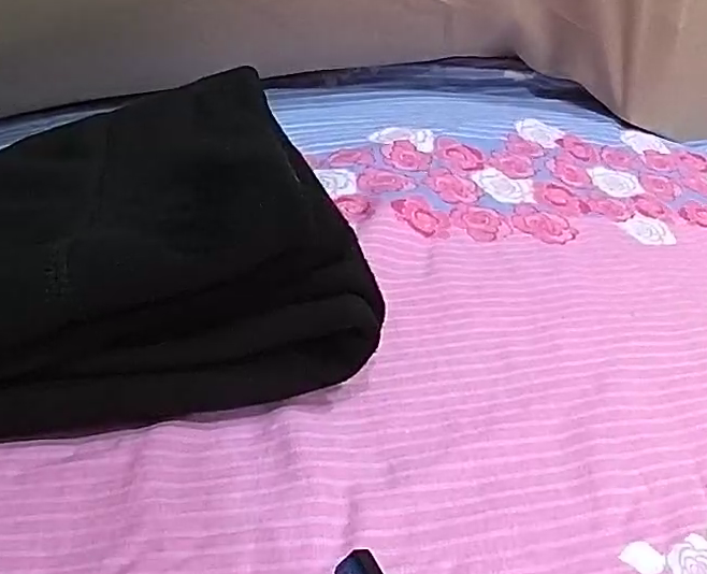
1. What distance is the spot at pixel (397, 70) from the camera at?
46.1 cm from the camera.
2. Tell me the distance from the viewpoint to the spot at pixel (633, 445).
That's 20.3 cm.
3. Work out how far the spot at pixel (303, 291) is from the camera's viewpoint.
19.7 cm or so.
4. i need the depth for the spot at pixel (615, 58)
Depth: 43.3 cm.
